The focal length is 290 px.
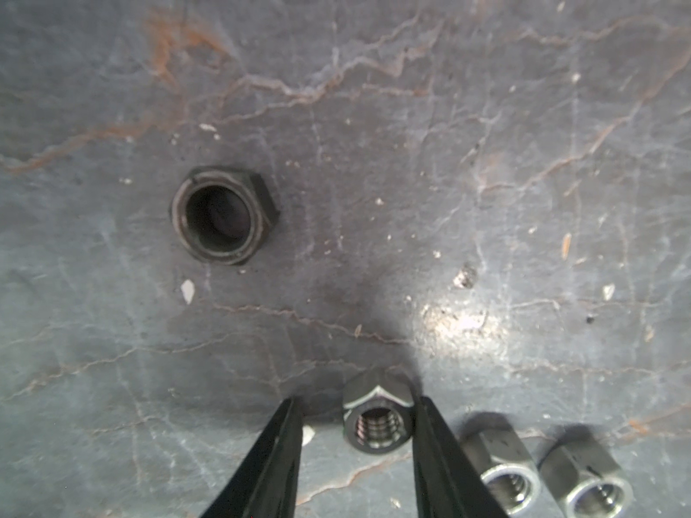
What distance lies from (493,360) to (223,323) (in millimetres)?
86

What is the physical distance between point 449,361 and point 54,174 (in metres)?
0.121

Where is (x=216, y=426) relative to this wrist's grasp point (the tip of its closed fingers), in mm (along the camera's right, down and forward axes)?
(-46, 4, 5)

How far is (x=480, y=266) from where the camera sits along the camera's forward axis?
0.274 feet

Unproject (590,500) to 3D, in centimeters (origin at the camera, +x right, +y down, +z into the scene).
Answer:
(8.8, 8.0, 10.2)

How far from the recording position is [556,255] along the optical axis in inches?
3.26

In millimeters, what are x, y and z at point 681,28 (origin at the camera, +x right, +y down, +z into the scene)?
(82, -52, 66)

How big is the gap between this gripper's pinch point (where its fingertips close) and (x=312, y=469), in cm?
2.9

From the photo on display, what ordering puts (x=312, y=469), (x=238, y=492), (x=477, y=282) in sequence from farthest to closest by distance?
1. (x=312, y=469)
2. (x=477, y=282)
3. (x=238, y=492)

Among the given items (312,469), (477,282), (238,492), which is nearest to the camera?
(238,492)

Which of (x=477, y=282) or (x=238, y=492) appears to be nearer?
(x=238, y=492)

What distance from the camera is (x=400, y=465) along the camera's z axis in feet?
0.349

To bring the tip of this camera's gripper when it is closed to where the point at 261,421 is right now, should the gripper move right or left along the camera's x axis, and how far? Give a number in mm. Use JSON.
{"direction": "left", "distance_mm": 31}

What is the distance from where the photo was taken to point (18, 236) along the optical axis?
80 millimetres

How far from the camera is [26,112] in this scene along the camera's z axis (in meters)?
0.071

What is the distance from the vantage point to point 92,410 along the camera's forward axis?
0.098m

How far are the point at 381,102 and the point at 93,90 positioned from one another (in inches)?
2.73

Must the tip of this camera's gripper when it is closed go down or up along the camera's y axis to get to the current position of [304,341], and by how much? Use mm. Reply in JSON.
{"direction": "up", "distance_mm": 24}

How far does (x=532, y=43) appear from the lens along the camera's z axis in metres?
0.067

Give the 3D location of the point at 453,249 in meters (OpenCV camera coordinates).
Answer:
(0.031, -0.003, 0.082)

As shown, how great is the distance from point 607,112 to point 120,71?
121 mm

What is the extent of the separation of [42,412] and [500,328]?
14.8cm

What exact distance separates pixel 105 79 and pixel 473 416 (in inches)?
5.49

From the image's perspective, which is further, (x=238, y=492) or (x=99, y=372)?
(x=99, y=372)

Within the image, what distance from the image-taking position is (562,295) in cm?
8.7

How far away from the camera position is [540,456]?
106 mm

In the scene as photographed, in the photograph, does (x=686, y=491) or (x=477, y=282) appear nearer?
(x=477, y=282)
